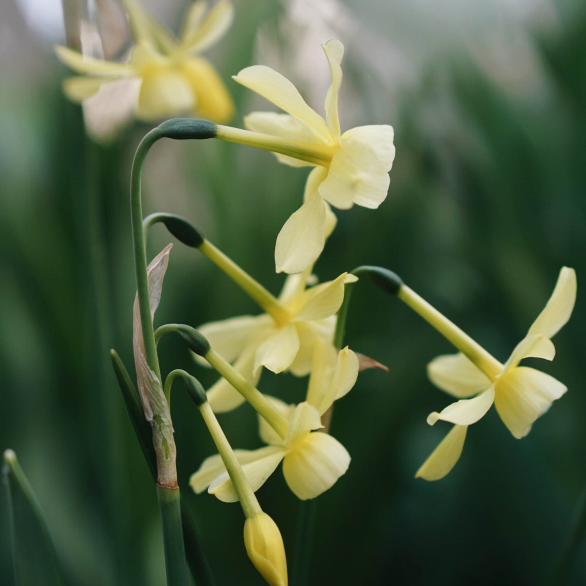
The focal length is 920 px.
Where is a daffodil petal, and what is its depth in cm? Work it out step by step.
Position in the image: (283, 97)
Opposite edges: (244, 68), (332, 138)
Span in the image = √((332 − 244)² + (138 − 68)²) = 112 px
True span ≈ 2.1 cm
Depth = focal length × true span / span in the image = 920 × 2.1 / 112 = 17.2 cm
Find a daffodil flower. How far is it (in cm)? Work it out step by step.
Position in the image: (317, 149)
Opposite edges: (273, 69), (322, 249)
Span in the image = √((322 − 273)² + (249 − 69)²) = 187 px
True span ≈ 3.6 cm
Depth = focal length × true span / span in the image = 920 × 3.6 / 187 = 17.7 cm
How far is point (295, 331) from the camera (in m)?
0.203
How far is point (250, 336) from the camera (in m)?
0.215
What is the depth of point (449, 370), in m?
0.221
